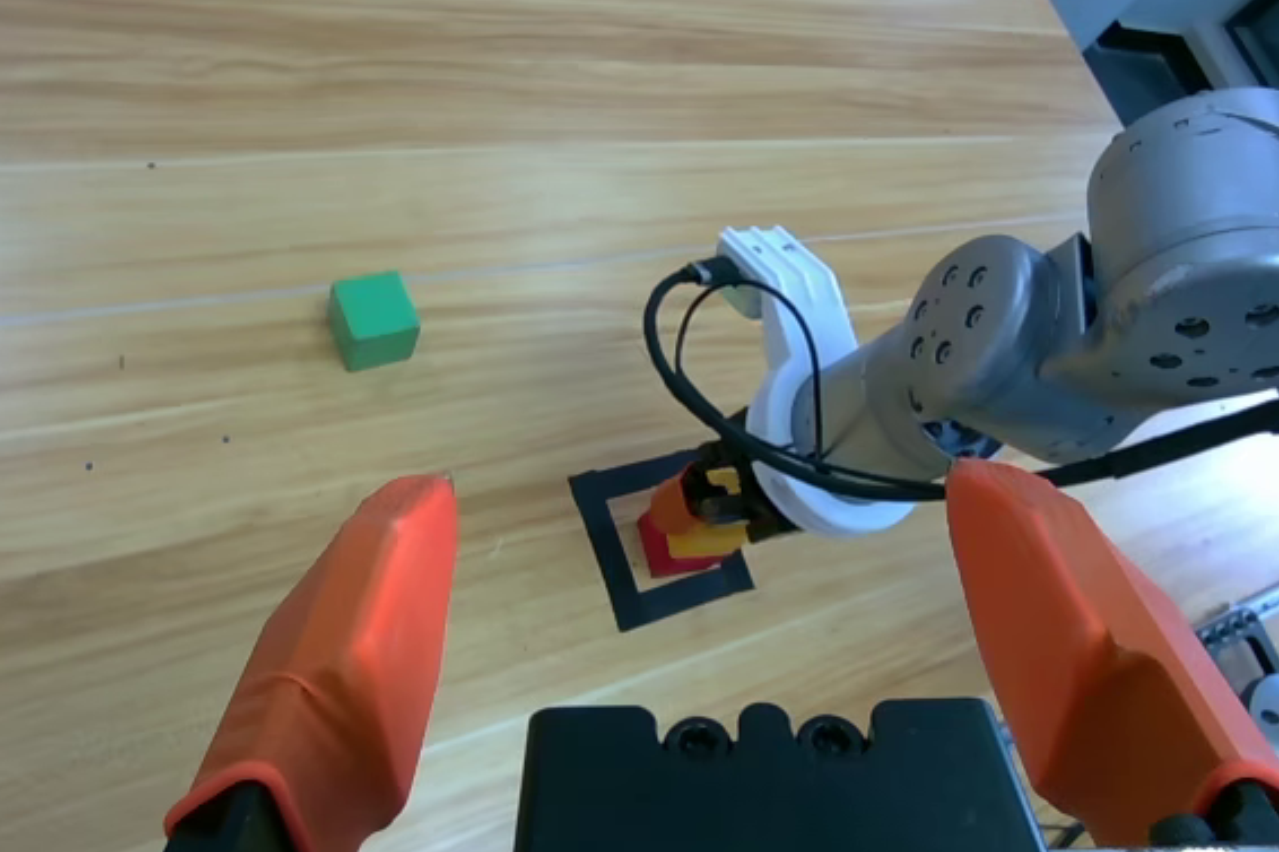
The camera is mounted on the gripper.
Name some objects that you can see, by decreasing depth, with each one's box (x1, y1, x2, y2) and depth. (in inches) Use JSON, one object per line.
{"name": "black square tape outline", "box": [569, 450, 755, 633], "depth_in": 22.4}
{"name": "green cube", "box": [330, 271, 420, 371], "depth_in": 20.0}

